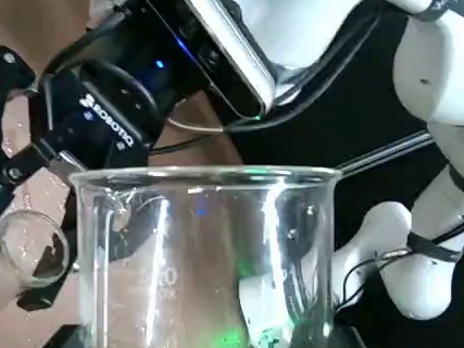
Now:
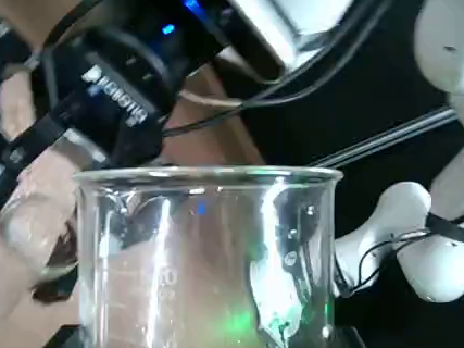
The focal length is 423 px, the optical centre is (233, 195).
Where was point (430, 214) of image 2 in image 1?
[412, 234]
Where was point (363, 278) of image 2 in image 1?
[347, 296]
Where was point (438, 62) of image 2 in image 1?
[415, 93]
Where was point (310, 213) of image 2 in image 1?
moved
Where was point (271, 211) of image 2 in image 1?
moved
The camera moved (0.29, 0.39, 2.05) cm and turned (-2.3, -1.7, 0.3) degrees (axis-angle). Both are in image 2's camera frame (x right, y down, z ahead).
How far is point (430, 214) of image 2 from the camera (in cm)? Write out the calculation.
Match in image 1: (412, 234)
Lens distortion: small
Without the rotation = (412, 234) rotated by (2.3, 1.7, -0.3) degrees = (427, 216)
Parallax in x = 427 - 430 = -3 px, too small to triangulate
Depth by eye ≈ 64.0 cm
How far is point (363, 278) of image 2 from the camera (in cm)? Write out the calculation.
Match in image 1: (347, 296)
Lens distortion: small
Without the rotation = (347, 296) rotated by (2.3, 1.7, -0.3) degrees = (360, 278)
Parallax in x = 360 - 363 = -3 px, too small to triangulate
Depth by eye ≈ 81.7 cm
